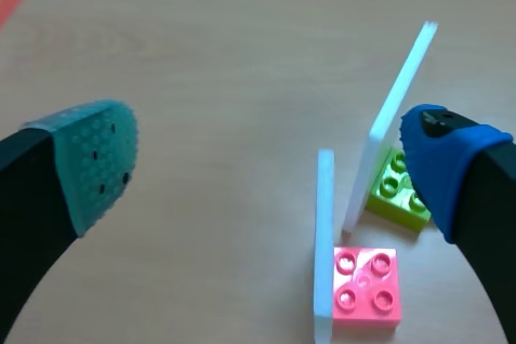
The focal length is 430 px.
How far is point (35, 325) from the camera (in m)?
0.20
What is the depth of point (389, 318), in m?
0.18
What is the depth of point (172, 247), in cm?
22.6
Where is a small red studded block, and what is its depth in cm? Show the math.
Location: (365, 273)
Opposite edges: (367, 248), (367, 326)
Apparent span = 326 - 248 = 78 px
Physical span ≈ 3.3 cm
Depth = focal length · physical span / apparent span = 430 · 3.3 / 78 = 18.2 cm
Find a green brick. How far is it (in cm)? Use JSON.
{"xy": [394, 200], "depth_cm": 21.7}
